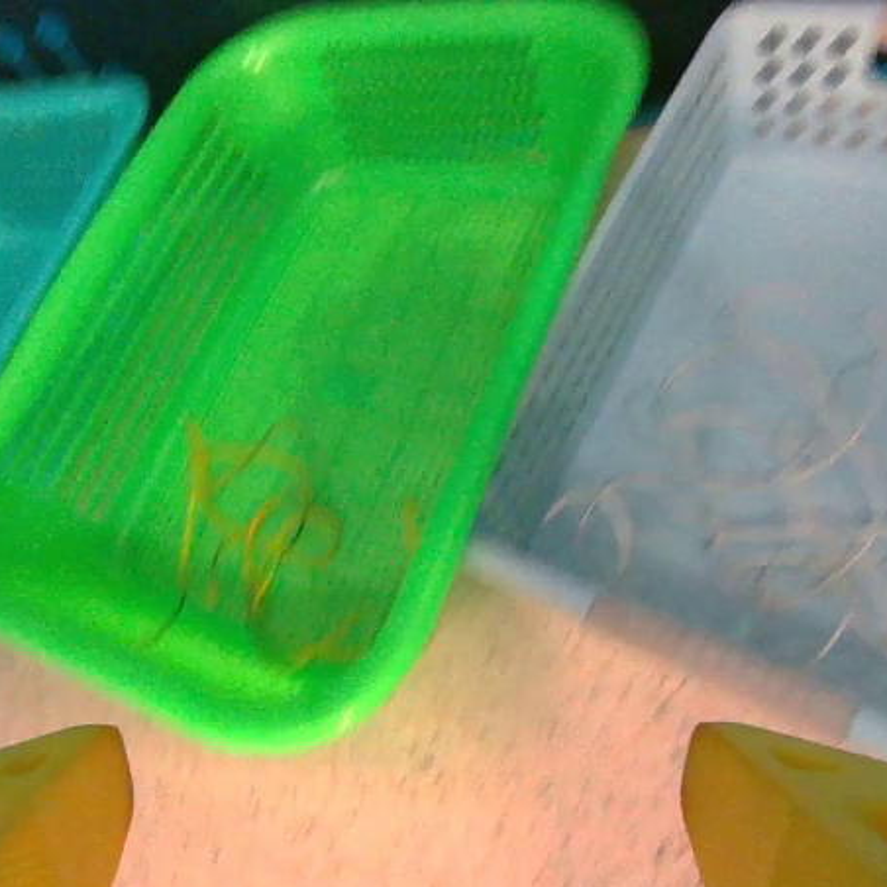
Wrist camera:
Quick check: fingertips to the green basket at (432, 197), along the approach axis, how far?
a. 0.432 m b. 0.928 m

a

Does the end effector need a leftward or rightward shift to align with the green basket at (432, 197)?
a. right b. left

a

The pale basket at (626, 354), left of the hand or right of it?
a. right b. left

a

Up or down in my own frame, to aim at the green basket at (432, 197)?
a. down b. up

b

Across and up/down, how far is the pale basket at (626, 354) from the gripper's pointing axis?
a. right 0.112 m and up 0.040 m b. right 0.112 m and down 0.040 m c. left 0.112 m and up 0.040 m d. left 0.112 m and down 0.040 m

b

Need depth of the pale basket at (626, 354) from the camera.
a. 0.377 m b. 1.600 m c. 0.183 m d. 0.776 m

a

